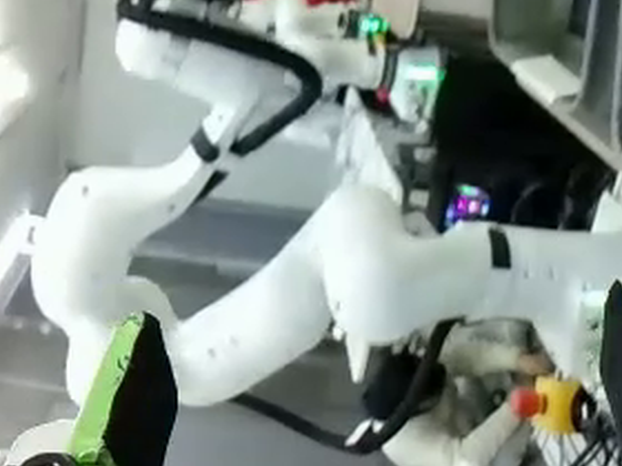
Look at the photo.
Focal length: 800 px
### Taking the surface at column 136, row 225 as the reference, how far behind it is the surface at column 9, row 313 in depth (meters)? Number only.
3.570

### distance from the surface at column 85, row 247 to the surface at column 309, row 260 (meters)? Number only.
0.246

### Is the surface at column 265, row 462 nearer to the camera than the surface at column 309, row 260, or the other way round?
surface at column 309, row 260

